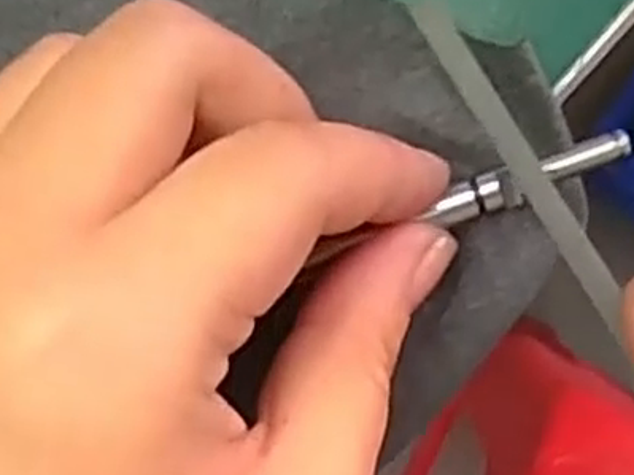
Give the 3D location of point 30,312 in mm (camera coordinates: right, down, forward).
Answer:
(-32, 8, 127)

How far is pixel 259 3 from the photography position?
19.7 cm

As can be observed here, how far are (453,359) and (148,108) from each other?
0.078 m

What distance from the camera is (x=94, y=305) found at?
0.127 m

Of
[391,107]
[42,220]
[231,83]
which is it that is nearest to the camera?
[42,220]

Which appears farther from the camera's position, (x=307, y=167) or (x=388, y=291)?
(x=388, y=291)

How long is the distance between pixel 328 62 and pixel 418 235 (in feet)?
0.127

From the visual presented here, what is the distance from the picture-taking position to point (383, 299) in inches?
6.68

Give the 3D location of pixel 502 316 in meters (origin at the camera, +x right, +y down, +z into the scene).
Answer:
(0.033, 0.014, 0.195)

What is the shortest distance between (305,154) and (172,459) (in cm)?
4.4

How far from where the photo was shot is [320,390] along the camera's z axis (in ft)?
0.532

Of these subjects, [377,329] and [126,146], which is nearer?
[126,146]

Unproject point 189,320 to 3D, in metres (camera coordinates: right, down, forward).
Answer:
(-0.015, 0.010, 0.129)

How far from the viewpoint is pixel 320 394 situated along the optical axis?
16.2 cm

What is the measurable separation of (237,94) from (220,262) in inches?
1.41

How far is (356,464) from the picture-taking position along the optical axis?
0.527 ft

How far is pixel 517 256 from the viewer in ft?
0.633

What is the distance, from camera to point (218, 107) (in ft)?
0.517

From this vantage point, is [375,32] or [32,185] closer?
[32,185]

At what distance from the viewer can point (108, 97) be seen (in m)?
0.144

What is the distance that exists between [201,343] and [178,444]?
0.041ft

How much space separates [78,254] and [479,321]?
8.7cm

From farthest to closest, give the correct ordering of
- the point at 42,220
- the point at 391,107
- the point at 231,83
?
the point at 391,107, the point at 231,83, the point at 42,220
